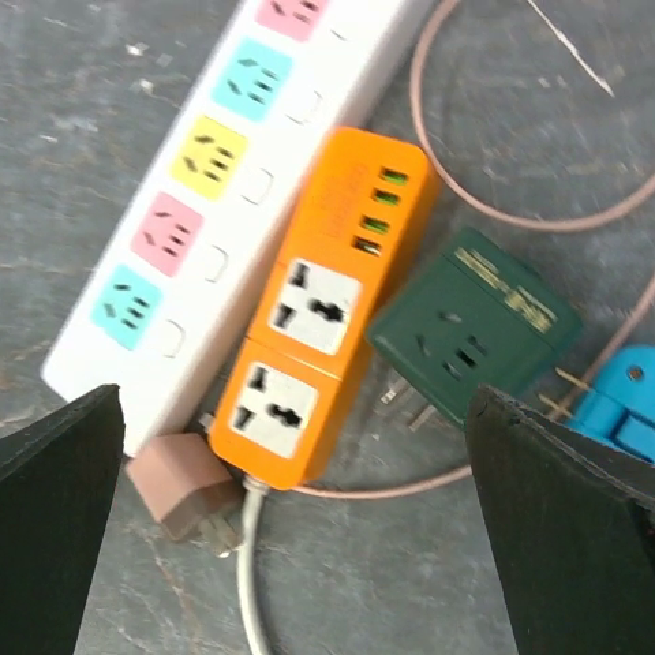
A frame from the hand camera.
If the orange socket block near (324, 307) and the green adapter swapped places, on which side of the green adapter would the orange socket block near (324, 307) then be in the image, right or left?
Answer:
right
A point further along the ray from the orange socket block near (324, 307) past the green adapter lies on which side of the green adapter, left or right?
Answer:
right
